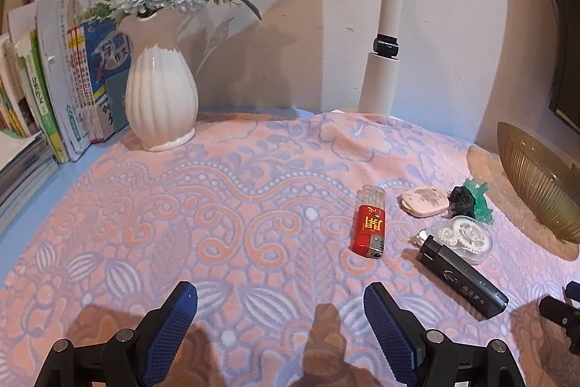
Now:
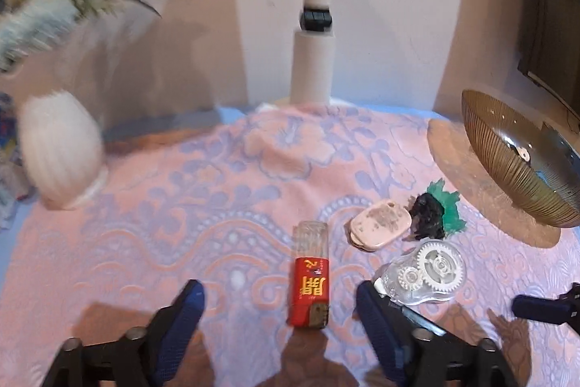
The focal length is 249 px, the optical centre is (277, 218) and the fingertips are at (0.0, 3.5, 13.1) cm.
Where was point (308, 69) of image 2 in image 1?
[376, 85]
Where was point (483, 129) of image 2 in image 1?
[515, 150]
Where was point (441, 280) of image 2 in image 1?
[472, 242]
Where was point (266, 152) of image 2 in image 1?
[339, 139]
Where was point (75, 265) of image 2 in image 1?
[156, 185]
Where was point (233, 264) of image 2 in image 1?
[308, 204]
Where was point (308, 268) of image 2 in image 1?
[370, 212]
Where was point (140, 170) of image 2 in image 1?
[229, 132]
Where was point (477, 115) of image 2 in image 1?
[510, 139]
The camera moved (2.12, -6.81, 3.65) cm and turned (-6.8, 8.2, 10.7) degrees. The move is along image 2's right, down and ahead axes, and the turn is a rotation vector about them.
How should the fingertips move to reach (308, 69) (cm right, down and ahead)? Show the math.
Match in image 1: (376, 85)
Lens distortion: too large to triangulate
Depth by eye ~ 23.4 cm
Right of the camera ~ 3.3 cm
Down from the camera ~ -16.0 cm
From the fingertips = (right, down, depth) - fingertips = (3.3, -16.0, 23.4) - (0.0, 3.5, 13.1) = (3.3, -19.5, 10.3) cm
Is that point where the fingertips would close? no
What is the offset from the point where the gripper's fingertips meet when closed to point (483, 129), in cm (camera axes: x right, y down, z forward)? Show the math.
Match in image 1: (515, 150)
Lens distortion: too large to triangulate
Depth by eye ~ 18.3 cm
Right of the camera ~ 21.7 cm
Down from the camera ~ -9.3 cm
From the fingertips = (right, down, depth) - fingertips = (21.7, -9.3, 18.3) - (0.0, 3.5, 13.1) = (21.7, -12.8, 5.2) cm
Is that point where the fingertips would close? no
